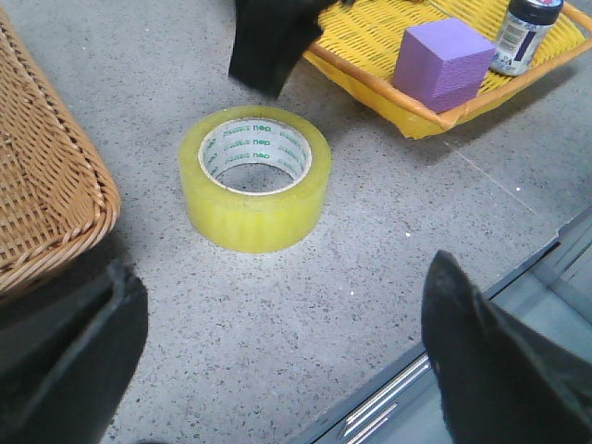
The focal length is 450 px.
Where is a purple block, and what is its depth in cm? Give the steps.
Location: (443, 60)
Edge pixels: (400, 44), (482, 82)
Span in the image = sqrt((482 - 400)**2 + (82 - 44)**2) = 90 px
Actual span ~ 8.4 cm
Distance from the camera = focal length * actual span / span in the image = 450 * 8.4 / 90 = 42.0 cm
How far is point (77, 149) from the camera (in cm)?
29.2
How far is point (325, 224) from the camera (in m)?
0.353
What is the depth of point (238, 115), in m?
0.358
